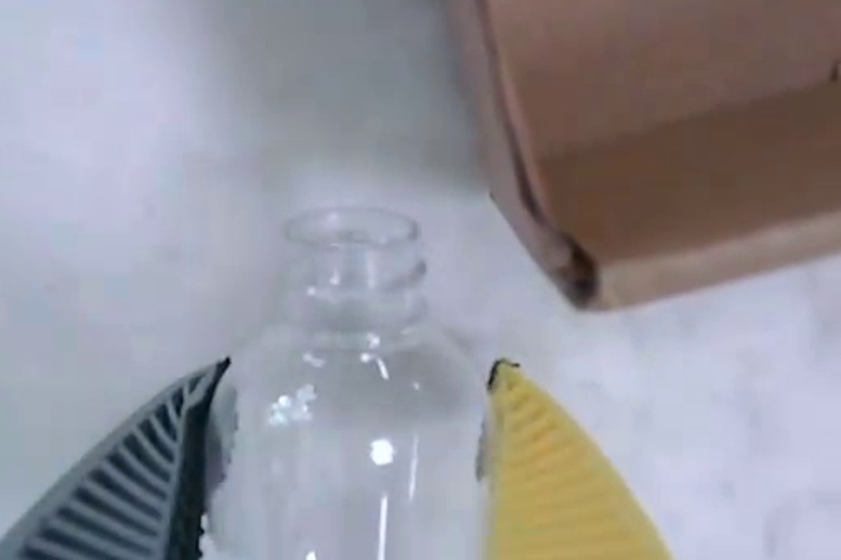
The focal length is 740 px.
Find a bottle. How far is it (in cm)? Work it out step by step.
Pixel: (367, 427)
Edge pixels: (209, 438), (484, 438)
Apparent span = 484 - 209 = 275 px
True span ≈ 4.8 cm
Distance from the camera = focal length * true span / apparent span = 740 * 4.8 / 275 = 12.9 cm
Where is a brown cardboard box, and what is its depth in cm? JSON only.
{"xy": [649, 23], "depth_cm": 10.9}
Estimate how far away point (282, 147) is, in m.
0.121
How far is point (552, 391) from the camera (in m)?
0.128
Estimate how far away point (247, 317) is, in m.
0.129
